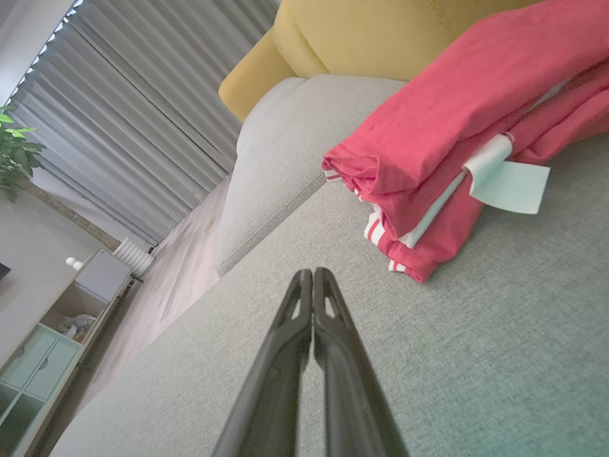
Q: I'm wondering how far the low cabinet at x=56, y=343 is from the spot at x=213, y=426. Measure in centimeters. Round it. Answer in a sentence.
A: A string stretched from the spot at x=213, y=426 to the low cabinet at x=56, y=343 would measure 242 cm.
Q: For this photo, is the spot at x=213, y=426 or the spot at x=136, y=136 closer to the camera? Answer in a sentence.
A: Between the spot at x=213, y=426 and the spot at x=136, y=136, the lens is nearest to the spot at x=213, y=426.
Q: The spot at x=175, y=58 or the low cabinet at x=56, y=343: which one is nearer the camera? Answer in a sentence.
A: Between the spot at x=175, y=58 and the low cabinet at x=56, y=343, the one that comes first in depth is the low cabinet at x=56, y=343.
